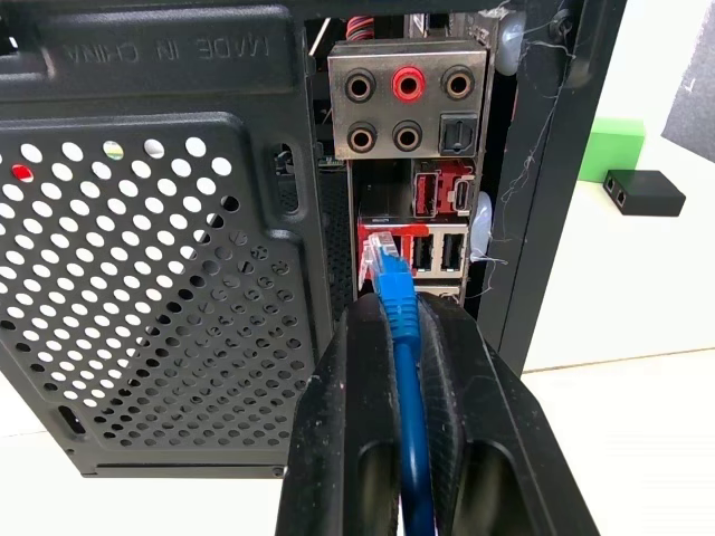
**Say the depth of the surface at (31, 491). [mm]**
201 mm

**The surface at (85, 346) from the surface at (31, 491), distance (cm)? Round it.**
10 cm

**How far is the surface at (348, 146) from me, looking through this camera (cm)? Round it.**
11 cm

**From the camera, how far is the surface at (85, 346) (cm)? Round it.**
15 cm

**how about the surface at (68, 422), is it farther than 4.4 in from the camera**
yes

